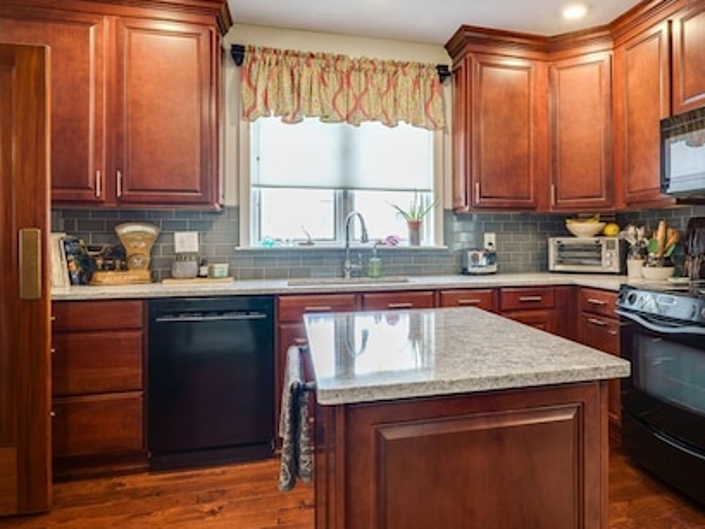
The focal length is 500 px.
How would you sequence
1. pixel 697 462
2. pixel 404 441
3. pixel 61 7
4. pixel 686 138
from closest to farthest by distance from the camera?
pixel 404 441
pixel 697 462
pixel 686 138
pixel 61 7

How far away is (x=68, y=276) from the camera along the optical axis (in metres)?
2.95

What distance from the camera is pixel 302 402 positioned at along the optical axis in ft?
4.19

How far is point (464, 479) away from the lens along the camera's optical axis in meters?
1.07

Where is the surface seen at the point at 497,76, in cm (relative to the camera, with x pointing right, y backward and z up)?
(99, -323, 128)

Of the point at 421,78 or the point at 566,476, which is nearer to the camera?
the point at 566,476

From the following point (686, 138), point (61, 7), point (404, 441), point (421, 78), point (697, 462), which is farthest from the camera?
point (421, 78)

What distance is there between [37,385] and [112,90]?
1539 millimetres

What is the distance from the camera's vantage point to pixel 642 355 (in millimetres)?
2305

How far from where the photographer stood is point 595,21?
2.96 meters

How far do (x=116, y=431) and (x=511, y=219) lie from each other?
108 inches

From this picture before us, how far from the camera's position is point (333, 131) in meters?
3.48

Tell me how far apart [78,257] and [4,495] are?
118cm

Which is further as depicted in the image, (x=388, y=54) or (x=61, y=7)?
(x=388, y=54)

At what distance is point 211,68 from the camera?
2.99 metres

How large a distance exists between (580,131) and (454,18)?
3.66 feet

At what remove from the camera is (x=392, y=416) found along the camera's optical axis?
1.03m

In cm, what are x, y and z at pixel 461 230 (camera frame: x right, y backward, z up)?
(81, -360, 26)

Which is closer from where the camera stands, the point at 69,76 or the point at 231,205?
the point at 69,76

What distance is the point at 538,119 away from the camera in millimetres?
3262

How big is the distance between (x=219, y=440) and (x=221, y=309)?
0.68 metres

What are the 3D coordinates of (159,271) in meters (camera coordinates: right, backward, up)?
(-1.15, -3.31, -0.03)

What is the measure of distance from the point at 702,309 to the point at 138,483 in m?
2.73
